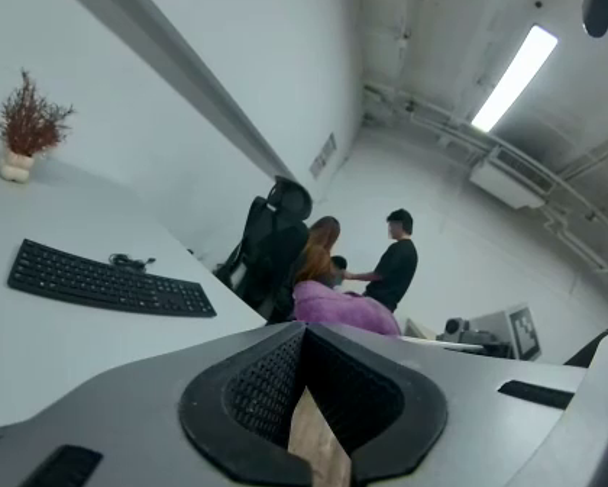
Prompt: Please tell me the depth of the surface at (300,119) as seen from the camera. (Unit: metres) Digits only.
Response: 1.71

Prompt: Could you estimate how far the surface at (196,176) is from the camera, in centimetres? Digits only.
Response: 131

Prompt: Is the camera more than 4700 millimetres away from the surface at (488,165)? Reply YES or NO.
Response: NO.

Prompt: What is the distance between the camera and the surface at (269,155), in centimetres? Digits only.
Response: 185

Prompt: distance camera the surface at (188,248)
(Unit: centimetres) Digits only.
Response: 162

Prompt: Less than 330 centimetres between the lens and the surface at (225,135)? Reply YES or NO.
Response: YES.

